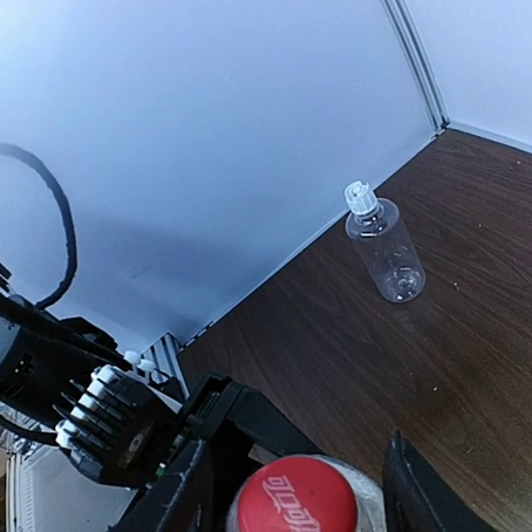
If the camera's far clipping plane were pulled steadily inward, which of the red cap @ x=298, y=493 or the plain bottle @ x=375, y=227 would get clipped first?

the plain bottle

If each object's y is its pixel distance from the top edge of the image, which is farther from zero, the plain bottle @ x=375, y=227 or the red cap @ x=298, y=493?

the red cap

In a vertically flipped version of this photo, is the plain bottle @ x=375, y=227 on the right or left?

right

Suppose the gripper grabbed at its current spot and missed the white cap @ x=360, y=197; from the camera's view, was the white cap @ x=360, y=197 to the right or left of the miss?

right

